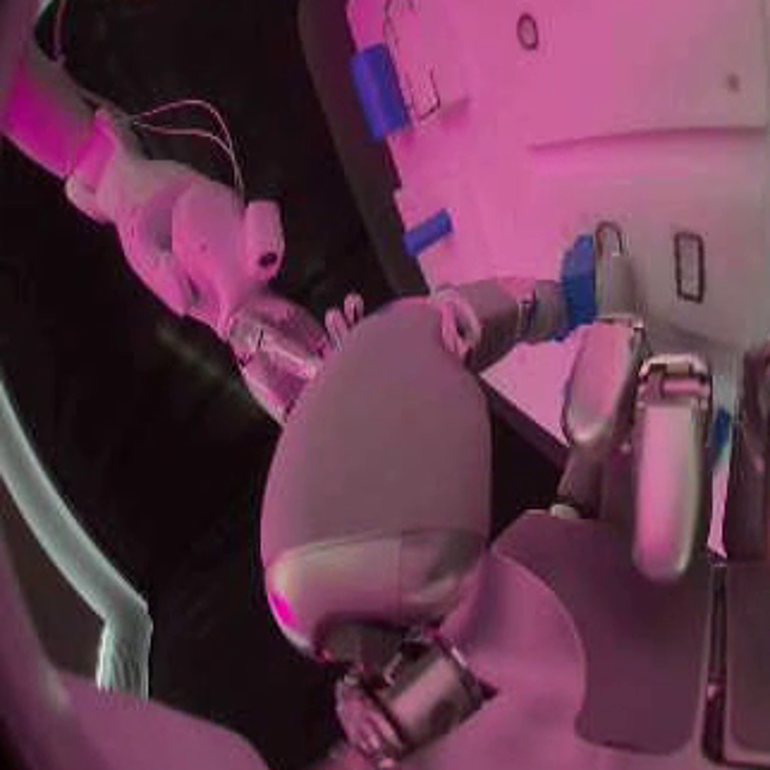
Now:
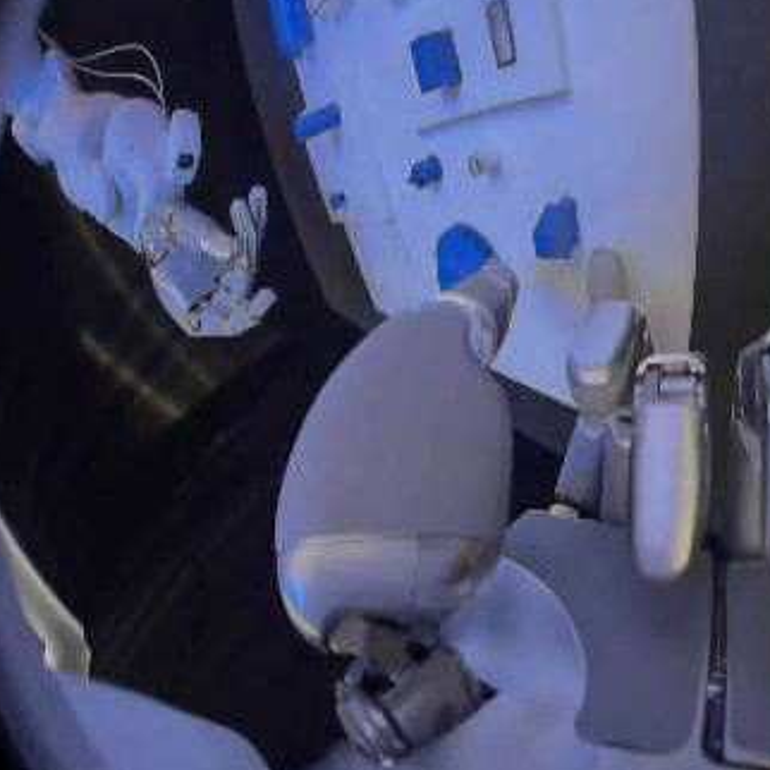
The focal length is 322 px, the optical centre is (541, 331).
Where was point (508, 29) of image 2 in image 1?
[697, 264]
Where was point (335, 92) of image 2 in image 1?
[446, 199]
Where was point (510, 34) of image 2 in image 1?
[699, 269]
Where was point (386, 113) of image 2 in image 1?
[514, 248]
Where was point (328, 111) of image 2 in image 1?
[438, 219]
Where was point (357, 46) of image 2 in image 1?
[474, 163]
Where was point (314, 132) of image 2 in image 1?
[424, 245]
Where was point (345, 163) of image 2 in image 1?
[454, 263]
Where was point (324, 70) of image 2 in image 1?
[424, 162]
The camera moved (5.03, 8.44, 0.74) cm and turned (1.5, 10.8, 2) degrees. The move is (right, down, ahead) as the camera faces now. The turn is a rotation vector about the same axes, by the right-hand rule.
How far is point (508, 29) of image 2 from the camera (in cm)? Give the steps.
In image 1: (697, 264)
Lens distortion: too large to triangulate
Estimated depth ~ 11.5 cm
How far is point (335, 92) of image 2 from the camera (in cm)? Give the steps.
In image 1: (446, 199)
Lens distortion: too large to triangulate
Estimated depth ~ 21.0 cm
